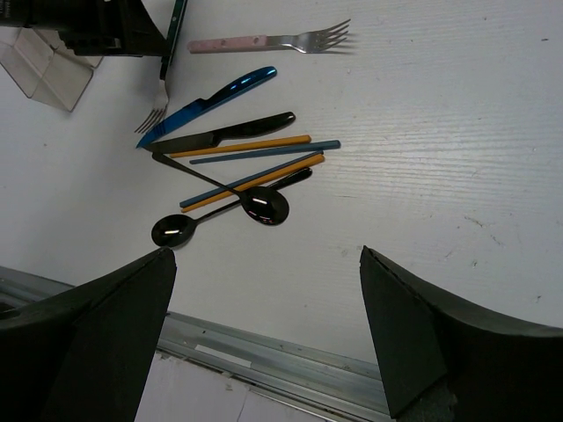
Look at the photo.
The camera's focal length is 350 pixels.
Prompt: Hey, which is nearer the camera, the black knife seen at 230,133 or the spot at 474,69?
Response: the spot at 474,69

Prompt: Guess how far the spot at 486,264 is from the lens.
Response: 289 mm

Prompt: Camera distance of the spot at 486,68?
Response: 299 mm

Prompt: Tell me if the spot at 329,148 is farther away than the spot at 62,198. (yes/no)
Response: no

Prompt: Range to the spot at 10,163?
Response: 587 mm

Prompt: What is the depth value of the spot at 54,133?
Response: 542 mm

